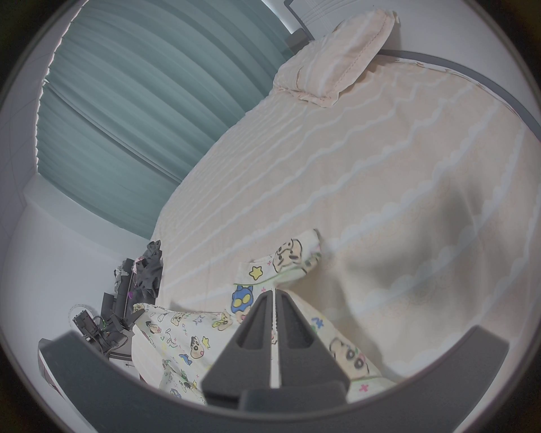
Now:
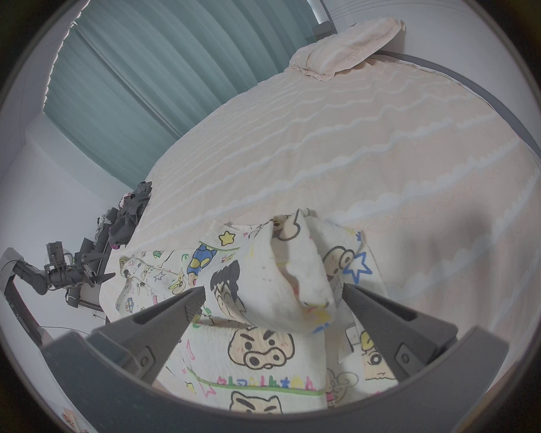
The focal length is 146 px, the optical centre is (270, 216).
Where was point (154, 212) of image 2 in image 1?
[171, 291]
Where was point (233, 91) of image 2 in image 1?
[222, 126]
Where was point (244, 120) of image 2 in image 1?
[245, 176]
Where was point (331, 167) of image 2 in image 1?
[392, 298]
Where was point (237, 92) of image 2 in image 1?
[227, 126]
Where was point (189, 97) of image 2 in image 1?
[179, 140]
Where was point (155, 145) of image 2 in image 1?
[156, 193]
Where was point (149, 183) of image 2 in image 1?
[157, 244]
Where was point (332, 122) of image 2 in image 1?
[375, 198]
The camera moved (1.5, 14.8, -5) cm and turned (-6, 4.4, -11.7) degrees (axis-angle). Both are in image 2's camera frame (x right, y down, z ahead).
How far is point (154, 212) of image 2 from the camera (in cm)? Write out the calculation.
In image 1: (171, 291)
Lens distortion: too large to triangulate
Depth by eye ≈ 43.5 cm
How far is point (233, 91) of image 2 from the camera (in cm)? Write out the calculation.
In image 1: (222, 126)
Lens distortion: too large to triangulate
Depth by eye ≈ 106.1 cm
